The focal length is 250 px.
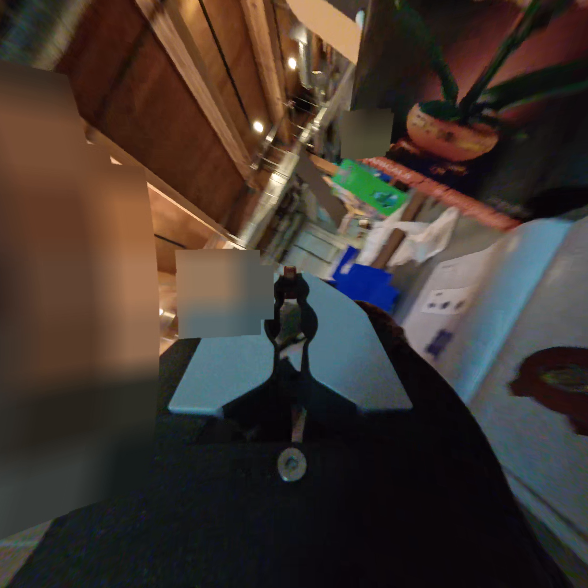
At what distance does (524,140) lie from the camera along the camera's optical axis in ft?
0.515

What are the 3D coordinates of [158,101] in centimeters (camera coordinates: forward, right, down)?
(272.4, -149.3, -212.2)

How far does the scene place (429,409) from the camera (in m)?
0.063

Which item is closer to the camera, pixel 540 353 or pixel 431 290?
pixel 540 353

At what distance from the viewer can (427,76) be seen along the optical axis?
15.2 centimetres

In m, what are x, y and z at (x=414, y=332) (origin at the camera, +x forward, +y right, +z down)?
(0.326, 0.159, 0.051)

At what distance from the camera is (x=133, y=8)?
2124 millimetres

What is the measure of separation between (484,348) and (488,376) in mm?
23

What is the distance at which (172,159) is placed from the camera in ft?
10.676

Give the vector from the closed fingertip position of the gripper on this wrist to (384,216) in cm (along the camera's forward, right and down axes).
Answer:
(75.7, 33.1, -27.3)

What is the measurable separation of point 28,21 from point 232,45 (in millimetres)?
2934

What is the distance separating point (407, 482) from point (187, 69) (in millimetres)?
3721

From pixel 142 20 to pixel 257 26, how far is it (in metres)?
1.724

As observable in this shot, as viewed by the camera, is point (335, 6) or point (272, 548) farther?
point (335, 6)

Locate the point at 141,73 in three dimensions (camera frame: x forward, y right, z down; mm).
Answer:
(2441, -1504, -2177)

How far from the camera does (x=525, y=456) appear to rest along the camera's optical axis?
0.127 m

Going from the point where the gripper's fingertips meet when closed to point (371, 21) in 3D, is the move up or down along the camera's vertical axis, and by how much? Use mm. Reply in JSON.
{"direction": "up", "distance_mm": 145}

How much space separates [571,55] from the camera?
0.366 ft

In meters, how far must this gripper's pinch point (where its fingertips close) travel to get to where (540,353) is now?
0.157

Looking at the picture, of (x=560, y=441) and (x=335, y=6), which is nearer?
(x=560, y=441)

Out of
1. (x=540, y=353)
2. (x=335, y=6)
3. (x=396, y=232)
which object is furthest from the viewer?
(x=396, y=232)

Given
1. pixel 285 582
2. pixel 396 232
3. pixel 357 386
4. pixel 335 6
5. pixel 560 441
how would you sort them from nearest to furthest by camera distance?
pixel 285 582 → pixel 357 386 → pixel 560 441 → pixel 335 6 → pixel 396 232

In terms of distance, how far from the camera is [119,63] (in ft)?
7.279

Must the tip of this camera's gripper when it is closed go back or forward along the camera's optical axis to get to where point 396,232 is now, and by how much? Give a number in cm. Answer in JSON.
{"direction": "forward", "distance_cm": 58.8}

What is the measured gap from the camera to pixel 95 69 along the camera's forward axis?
2.091 metres

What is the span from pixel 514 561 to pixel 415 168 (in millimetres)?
264

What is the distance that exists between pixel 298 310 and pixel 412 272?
29.2 centimetres
